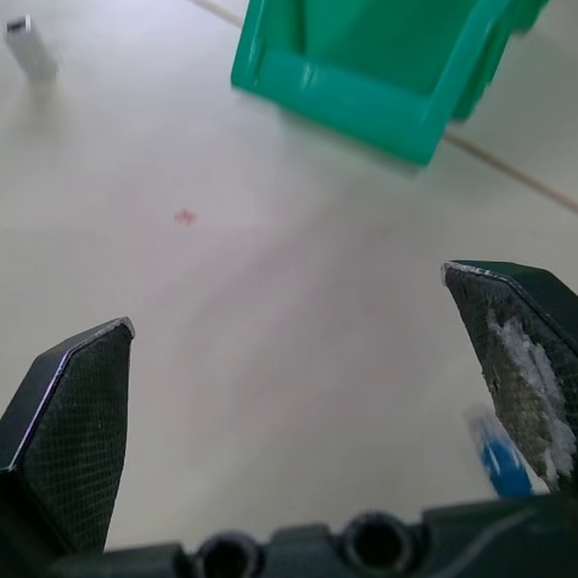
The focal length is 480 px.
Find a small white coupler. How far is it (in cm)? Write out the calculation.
Location: (29, 49)
Edges: (12, 19), (47, 82)
Size in pixels = √((47 - 12)² + (82 - 19)²) = 72 px
Physical size ≈ 4.7 cm
Depth = focal length · physical size / size in pixels = 480 · 4.7 / 72 = 31.3 cm
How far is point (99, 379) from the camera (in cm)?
8.4
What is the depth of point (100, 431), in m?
0.081
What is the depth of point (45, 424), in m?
0.066
